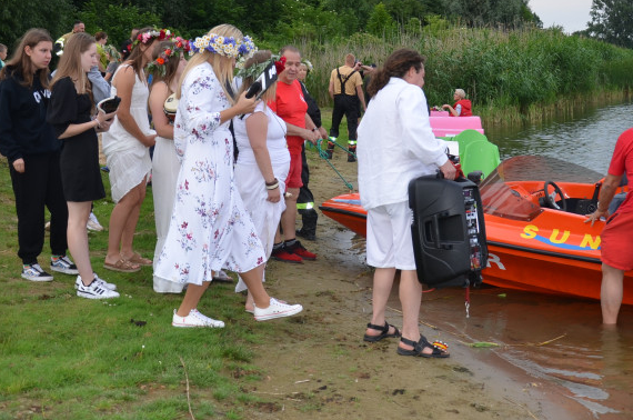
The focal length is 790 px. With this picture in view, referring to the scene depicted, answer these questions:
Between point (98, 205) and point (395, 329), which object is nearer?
point (395, 329)

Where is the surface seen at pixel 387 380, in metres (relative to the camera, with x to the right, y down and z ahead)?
(0.42, 1.01, 4.79)

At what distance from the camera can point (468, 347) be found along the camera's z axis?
593 cm

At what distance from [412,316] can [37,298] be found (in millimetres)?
2601

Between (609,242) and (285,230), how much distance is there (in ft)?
10.9

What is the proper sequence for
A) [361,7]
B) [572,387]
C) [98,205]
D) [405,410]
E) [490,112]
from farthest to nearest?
[361,7], [490,112], [98,205], [572,387], [405,410]

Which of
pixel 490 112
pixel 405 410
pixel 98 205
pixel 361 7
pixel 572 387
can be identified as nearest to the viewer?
pixel 405 410

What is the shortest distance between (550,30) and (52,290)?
2342 centimetres

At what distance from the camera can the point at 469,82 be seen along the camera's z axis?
72.1 feet

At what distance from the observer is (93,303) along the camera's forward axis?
561cm

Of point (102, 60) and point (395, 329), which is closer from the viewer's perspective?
point (395, 329)

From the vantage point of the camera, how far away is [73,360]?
4.57 metres

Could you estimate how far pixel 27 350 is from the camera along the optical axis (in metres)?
4.70

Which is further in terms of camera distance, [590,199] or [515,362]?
[590,199]

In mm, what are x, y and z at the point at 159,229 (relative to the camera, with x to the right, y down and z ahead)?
(-1193, 141, 6176)

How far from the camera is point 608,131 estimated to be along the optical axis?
19.9 metres

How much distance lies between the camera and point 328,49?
24.2m

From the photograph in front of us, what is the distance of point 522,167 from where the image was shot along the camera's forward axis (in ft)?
27.6

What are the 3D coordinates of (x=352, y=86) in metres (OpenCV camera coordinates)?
(0.69, -2.35, 14.90)

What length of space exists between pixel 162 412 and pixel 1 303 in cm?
207

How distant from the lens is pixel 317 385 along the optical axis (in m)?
4.64

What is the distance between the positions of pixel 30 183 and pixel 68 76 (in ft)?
2.63

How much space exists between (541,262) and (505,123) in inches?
602
